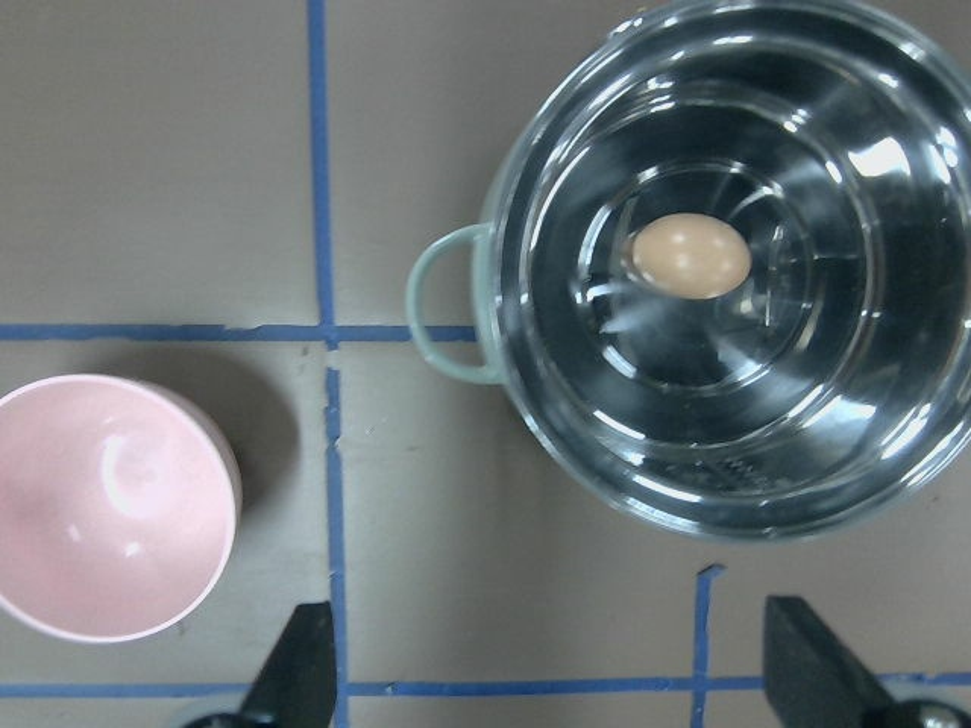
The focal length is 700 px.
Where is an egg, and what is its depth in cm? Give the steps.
Location: (692, 257)
Edge pixels: (630, 256), (750, 256)
Span in pixels = 750 - 630 = 120 px
True span: about 6.8 cm
Depth = focal length * true span / span in pixels = 700 * 6.8 / 120 = 39.7 cm
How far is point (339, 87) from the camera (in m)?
0.43
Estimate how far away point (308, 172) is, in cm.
44.0
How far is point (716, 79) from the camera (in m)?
0.36
